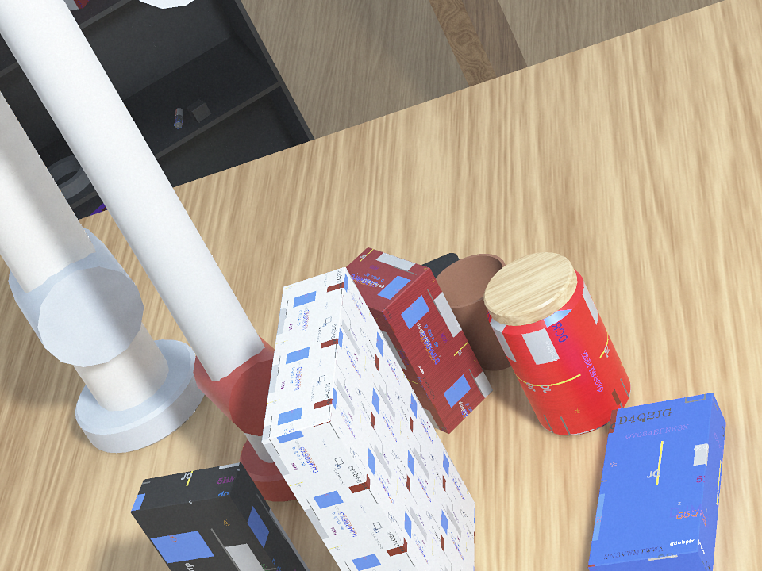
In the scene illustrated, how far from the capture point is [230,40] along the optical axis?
3.659m

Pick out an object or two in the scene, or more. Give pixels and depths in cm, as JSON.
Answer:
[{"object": "box", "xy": [360, 438], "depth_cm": 146.2}]

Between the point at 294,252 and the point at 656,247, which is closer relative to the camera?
the point at 656,247

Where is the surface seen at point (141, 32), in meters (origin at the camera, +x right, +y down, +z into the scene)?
(-0.445, -0.470, 3.606)

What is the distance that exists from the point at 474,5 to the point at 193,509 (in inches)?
68.92

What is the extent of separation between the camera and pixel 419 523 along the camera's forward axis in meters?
1.538

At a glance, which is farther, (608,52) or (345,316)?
(608,52)

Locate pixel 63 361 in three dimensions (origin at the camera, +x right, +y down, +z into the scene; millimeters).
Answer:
(-313, 75, 1909)

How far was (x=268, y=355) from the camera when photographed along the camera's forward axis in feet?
5.752

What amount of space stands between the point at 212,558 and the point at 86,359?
1.153 ft

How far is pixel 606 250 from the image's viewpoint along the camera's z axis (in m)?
1.916

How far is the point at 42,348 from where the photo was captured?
2.220 meters

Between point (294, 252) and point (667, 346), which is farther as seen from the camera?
point (294, 252)

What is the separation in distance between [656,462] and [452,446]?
0.810 feet

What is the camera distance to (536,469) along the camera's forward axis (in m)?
1.709

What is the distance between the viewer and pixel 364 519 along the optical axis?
4.812ft

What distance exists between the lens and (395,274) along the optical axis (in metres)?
1.749

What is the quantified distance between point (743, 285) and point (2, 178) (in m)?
0.698
